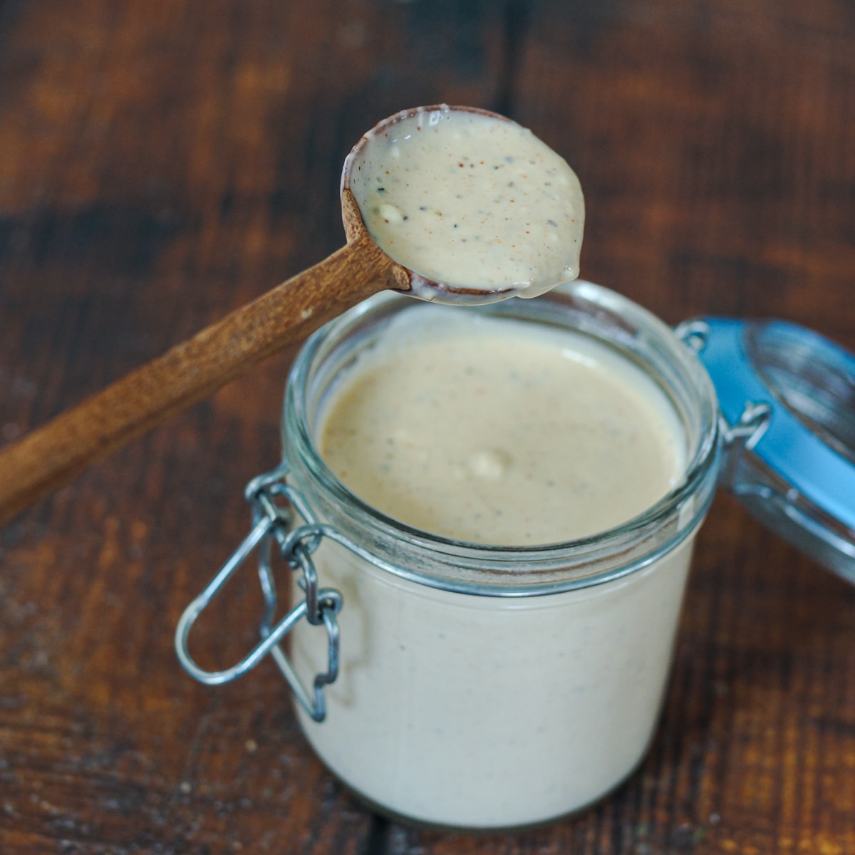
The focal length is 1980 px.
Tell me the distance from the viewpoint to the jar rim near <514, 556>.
Around 37 centimetres.

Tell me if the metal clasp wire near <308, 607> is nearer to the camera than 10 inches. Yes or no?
No

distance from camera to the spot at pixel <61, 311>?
It's 54 centimetres away.

